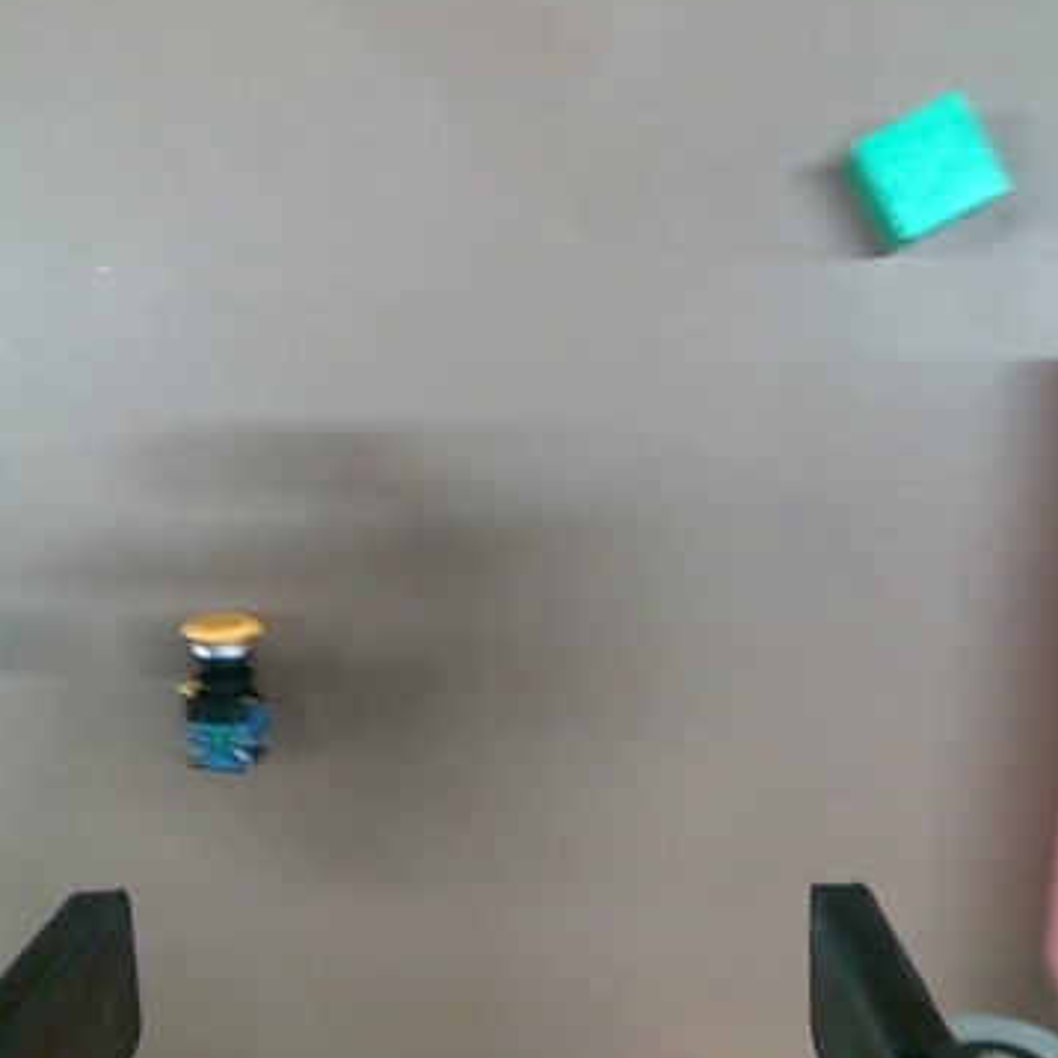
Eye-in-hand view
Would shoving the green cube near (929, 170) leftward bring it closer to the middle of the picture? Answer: yes
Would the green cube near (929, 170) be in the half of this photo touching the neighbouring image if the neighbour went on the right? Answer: yes
